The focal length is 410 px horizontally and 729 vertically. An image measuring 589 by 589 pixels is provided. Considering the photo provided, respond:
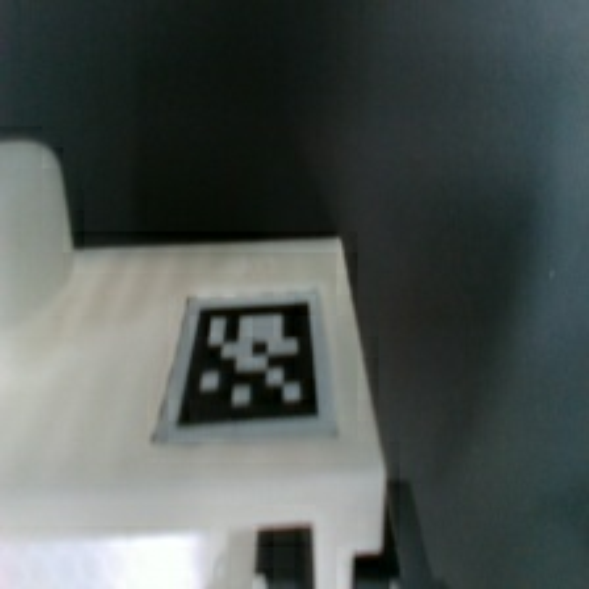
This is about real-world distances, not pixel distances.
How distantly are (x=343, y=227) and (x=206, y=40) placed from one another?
3.6 centimetres

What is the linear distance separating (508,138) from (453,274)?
2.0 cm

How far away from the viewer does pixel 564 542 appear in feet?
0.390

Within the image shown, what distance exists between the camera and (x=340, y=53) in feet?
0.277

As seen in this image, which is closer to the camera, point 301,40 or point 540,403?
point 301,40

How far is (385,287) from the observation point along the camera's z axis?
0.320ft

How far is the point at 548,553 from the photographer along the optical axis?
0.120 meters

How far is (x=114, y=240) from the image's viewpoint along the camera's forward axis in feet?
0.304

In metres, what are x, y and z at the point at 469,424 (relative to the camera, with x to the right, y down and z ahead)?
(0.044, 0.020, 0.108)

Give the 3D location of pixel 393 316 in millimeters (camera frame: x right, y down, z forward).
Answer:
(23, 4, 100)

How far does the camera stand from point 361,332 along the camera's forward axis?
100 mm

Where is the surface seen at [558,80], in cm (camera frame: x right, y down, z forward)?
(5.4, -2.5, 8.6)

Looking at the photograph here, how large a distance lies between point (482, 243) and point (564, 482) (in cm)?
5.0

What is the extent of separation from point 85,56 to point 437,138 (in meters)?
0.073

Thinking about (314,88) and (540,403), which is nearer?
(314,88)

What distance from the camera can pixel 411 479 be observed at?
0.367 feet

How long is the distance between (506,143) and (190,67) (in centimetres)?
6.7

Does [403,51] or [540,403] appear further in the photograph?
[540,403]

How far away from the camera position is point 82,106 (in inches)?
3.37

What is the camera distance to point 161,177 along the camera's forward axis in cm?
9.0

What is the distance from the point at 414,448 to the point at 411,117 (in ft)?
0.162
